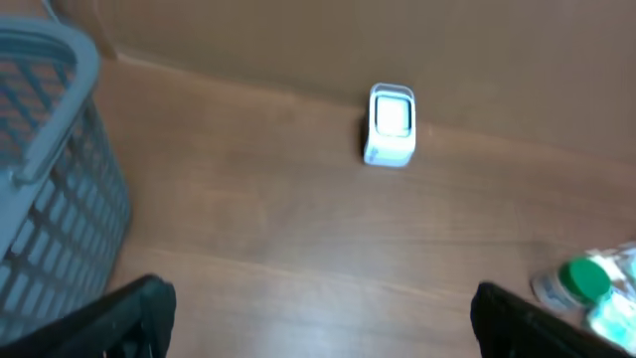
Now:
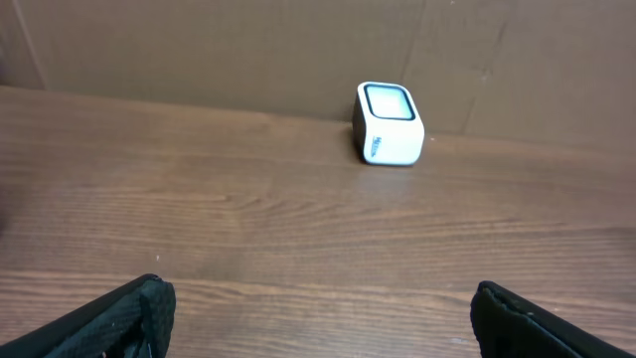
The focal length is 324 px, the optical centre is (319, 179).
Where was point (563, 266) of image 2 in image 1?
[474, 269]
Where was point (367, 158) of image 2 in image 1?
[366, 161]
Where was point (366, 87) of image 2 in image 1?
[377, 97]
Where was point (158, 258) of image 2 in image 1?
[220, 243]
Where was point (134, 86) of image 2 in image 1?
[183, 57]
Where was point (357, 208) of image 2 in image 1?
[348, 209]
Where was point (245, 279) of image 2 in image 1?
[270, 263]
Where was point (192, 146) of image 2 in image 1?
[234, 137]
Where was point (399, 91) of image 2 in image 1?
[405, 102]
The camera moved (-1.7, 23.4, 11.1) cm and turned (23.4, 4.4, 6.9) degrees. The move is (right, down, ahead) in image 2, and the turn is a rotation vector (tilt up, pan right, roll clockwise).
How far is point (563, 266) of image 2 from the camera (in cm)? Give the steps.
In image 1: (474, 269)
Lens distortion: small
Without the rotation = (474, 269) rotated by (-23.4, -4.4, -6.9) degrees = (494, 409)
Parallax in y = 409 - 266 = 143 px
Pixels from centre = 409 - 179 = 230 px
Depth = (focal length * move down - pixels from centre * move ahead) / parallax = (324 * 23.4 - 230 * 11.1) / 143 = (7581.6 - 2553) / 143 = 5028.6 / 143 = 35.2 cm
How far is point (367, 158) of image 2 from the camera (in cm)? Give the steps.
In image 1: (366, 161)
Lens distortion: small
Without the rotation = (366, 161) rotated by (-23.4, -4.4, -6.9) degrees = (348, 293)
Parallax in y = 293 - 158 = 135 px
Pixels from centre = 293 - 179 = 114 px
Depth = (focal length * move down - pixels from centre * move ahead) / parallax = (324 * 23.4 - 114 * 11.1) / 135 = (7581.6 - 1265.4) / 135 = 6316.2 / 135 = 46.8 cm
